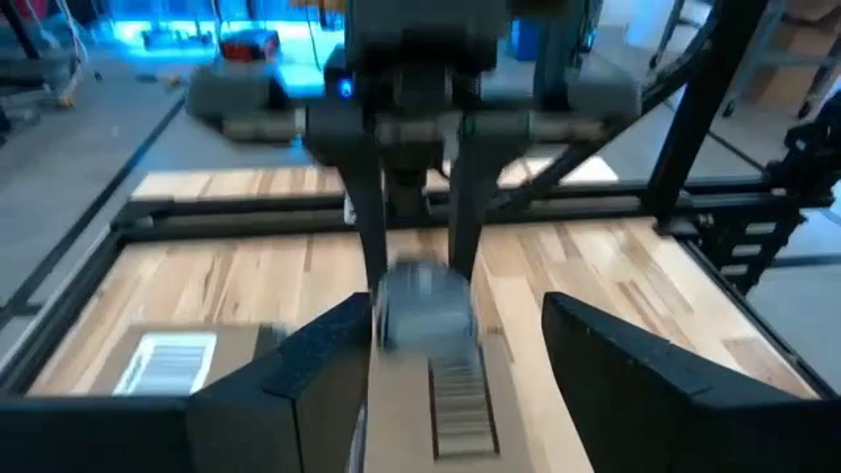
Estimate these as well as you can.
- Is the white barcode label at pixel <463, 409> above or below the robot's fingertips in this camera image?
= below
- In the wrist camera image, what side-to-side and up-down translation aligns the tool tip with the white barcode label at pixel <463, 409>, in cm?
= right by 1.4 and down by 13.2
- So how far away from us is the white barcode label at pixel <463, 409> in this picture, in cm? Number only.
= 26.3
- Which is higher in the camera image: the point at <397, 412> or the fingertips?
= the fingertips
